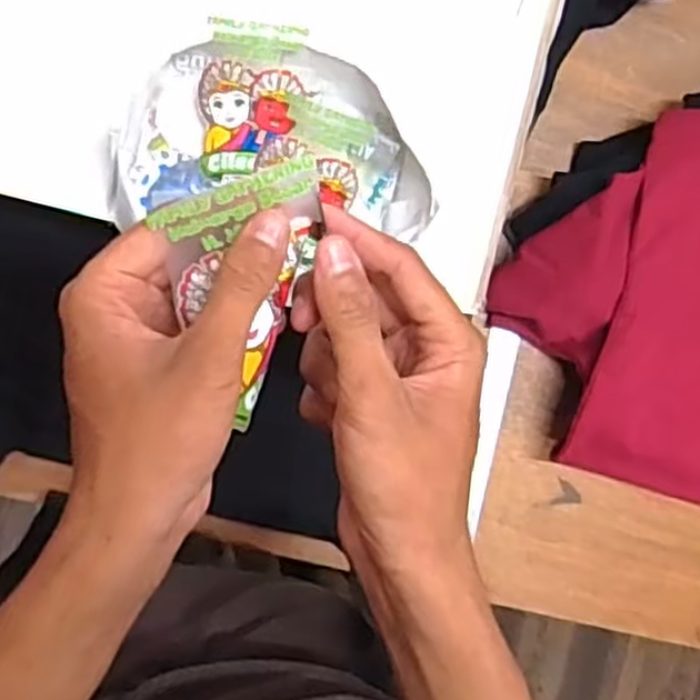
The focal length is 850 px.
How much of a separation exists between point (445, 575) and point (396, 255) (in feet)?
0.407

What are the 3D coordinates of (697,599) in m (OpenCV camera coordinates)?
(0.322, 0.230, 0.797)

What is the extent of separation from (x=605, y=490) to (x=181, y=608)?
1.416ft

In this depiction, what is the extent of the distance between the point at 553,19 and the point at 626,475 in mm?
389

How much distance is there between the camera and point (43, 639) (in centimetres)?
30.7

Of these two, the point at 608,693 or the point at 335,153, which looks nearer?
the point at 335,153

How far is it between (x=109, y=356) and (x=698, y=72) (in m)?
0.664

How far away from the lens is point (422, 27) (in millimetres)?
589

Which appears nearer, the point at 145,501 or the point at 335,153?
the point at 145,501

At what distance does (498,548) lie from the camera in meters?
0.776

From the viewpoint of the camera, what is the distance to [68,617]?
12.05 inches

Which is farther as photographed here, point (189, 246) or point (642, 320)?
point (642, 320)

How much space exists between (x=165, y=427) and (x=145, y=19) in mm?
391

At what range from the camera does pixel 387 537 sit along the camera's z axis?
12.52 inches

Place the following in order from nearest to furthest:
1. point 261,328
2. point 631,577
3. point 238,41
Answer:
point 261,328, point 238,41, point 631,577

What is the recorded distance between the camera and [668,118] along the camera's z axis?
27.62 inches

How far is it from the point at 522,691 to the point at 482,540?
43.2 centimetres

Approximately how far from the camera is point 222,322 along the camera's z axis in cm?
31.2

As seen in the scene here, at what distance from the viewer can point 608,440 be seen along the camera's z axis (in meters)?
0.720

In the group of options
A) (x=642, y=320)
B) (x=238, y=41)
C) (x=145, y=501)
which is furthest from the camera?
(x=642, y=320)

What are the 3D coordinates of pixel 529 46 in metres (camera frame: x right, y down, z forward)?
(0.127, -0.214, 0.584)

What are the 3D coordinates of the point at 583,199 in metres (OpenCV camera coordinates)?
(0.197, -0.127, 0.703)

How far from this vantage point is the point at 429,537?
32.1 centimetres
